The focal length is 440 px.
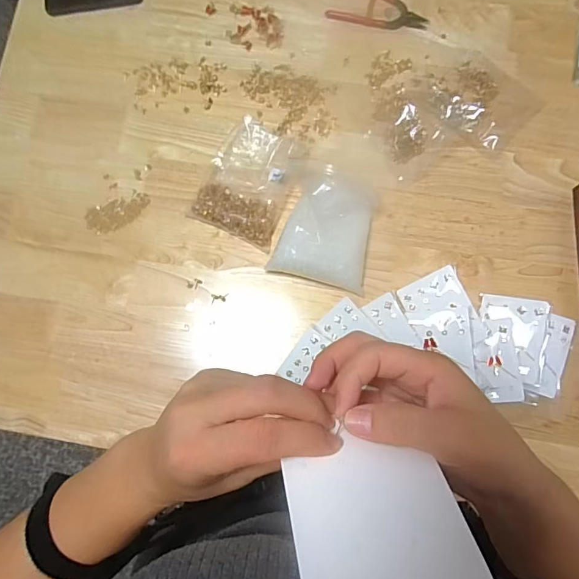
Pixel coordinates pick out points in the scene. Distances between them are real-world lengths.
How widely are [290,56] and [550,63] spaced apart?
1.258ft

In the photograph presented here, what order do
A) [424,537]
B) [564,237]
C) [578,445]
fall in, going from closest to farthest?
[424,537]
[578,445]
[564,237]

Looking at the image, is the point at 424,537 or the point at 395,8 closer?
the point at 424,537

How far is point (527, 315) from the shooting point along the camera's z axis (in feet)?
1.86

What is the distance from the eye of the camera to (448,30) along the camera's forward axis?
27.06 inches

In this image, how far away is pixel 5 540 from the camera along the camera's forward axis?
0.28 meters

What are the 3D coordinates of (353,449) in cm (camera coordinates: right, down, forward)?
(3.3, 8.2, 22.0)

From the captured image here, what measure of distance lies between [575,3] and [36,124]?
84.2 cm

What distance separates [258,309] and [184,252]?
0.14m

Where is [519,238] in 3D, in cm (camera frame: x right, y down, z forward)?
(32.3, -7.1, 61.8)

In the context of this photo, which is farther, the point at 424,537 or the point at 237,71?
the point at 237,71

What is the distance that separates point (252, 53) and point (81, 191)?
33.8cm

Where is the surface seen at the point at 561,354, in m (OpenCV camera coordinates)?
(0.359, 0.087, 0.573)

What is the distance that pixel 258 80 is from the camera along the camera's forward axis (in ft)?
2.28

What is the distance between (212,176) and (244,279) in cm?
16.4

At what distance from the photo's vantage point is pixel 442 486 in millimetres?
207

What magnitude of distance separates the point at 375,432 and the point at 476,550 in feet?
0.21

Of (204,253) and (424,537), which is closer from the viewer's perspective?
(424,537)

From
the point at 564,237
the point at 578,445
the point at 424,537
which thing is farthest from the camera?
the point at 564,237

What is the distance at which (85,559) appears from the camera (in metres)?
0.26

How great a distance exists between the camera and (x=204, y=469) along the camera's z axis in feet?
0.65

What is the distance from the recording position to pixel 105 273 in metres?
0.64

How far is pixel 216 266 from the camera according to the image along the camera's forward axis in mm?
637
